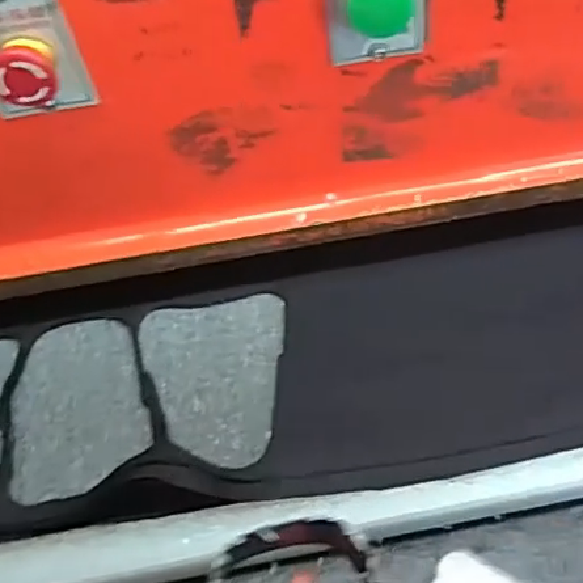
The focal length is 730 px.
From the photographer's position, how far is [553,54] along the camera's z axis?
1.579 feet

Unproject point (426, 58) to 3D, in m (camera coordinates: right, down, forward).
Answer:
(0.091, -0.156, 0.470)

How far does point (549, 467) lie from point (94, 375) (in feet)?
1.124

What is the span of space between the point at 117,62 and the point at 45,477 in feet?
0.970

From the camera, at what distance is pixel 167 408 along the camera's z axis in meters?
0.569

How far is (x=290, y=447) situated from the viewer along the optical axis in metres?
0.532

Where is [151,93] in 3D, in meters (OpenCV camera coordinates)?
(-0.089, -0.129, 0.477)

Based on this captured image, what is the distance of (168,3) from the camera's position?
427 mm

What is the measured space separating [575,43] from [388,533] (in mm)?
357

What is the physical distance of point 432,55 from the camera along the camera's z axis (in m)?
0.469

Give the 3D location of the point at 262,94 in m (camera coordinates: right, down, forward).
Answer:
(-0.018, -0.133, 0.489)

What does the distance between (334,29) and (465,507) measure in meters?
0.329

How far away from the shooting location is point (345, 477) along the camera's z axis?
51.5cm

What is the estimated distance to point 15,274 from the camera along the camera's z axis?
585mm

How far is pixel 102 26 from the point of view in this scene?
17.11 inches

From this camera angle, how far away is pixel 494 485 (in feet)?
1.654
